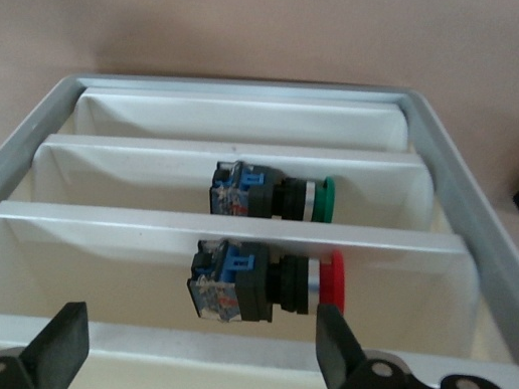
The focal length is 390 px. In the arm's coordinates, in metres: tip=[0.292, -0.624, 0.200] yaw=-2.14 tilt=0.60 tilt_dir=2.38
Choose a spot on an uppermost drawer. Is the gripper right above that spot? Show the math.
Uppermost drawer: at (204, 359)
Spot straight below the gripper: (201, 325)
Gap right in the picture ≈ 0.003 m
Gap up in the picture ≈ -0.001 m
Picture right, in the arm's axes = (cos(yaw), sin(yaw)) = (cos(-2.14), sin(-2.14)) = (-0.539, -0.842)
Picture up, in the arm's axes = (-sin(yaw), cos(yaw)) = (0.842, -0.539)
Move = gap right · picture right + gap up · picture up = 0.003 · (-0.539, -0.842) + (-0.001) · (0.842, -0.539) = (-0.002, -0.002) m
Goal = tip + move = (0.292, -0.624) + (-0.002, -0.002) = (0.290, -0.626) m
Distance to move = √((-0.002)² + (-0.002)²) = 0.003 m
Lined up (within 0.02 m)? 0.003 < 0.02, so yes
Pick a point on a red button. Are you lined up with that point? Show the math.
Red button: at (265, 279)
Spot straight below the gripper: (201, 325)
Gap right in the picture ≈ 0.026 m
Gap up in the picture ≈ -0.009 m (measured parallel to the ground, though from here the point appears above the landing spot)
Picture right, in the arm's axes = (cos(yaw), sin(yaw)) = (cos(-2.14), sin(-2.14)) = (-0.539, -0.842)
Picture up, in the arm's axes = (-sin(yaw), cos(yaw)) = (0.842, -0.539)
Move = gap right · picture right + gap up · picture up = 0.026 · (-0.539, -0.842) + (-0.009) · (0.842, -0.539) = (-0.022, -0.017) m
Goal = tip + move = (0.292, -0.624) + (-0.022, -0.017) = (0.270, -0.641) m
Distance to move = √((-0.022)² + (-0.017)²) = 0.028 m
Lined up (within 0.02 m)? 0.028 ≥ 0.02, so no
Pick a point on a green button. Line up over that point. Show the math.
Green button: at (269, 196)
Spot straight below the gripper: (201, 325)
Gap right in the picture ≈ 0.025 m
Gap up in the picture ≈ -0.009 m (measured parallel to the ground, though from here the point appears above the landing spot)
Picture right, in the arm's axes = (cos(yaw), sin(yaw)) = (cos(-2.14), sin(-2.14)) = (-0.539, -0.842)
Picture up, in the arm's axes = (-sin(yaw), cos(yaw)) = (0.842, -0.539)
Move = gap right · picture right + gap up · picture up = 0.025 · (-0.539, -0.842) + (-0.009) · (0.842, -0.539) = (-0.021, -0.016) m
Goal = tip + move = (0.292, -0.624) + (-0.021, -0.016) = (0.271, -0.640) m
Distance to move = √((-0.021)² + (-0.016)²) = 0.026 m
Lined up before the move (within 0.02 m)? 0.026 ≥ 0.02, so no
